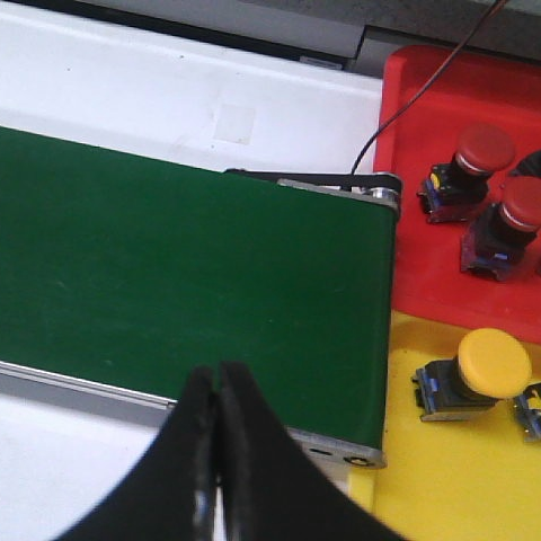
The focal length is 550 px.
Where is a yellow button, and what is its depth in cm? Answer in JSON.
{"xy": [494, 363], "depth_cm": 29.4}
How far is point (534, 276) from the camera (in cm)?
40.5
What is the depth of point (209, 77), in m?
0.492
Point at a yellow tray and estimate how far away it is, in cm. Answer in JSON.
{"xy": [467, 479], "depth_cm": 33.8}
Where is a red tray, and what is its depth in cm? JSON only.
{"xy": [516, 96], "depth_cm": 47.2}
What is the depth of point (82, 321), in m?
0.302
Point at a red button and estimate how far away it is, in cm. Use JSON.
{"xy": [486, 147], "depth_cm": 36.4}
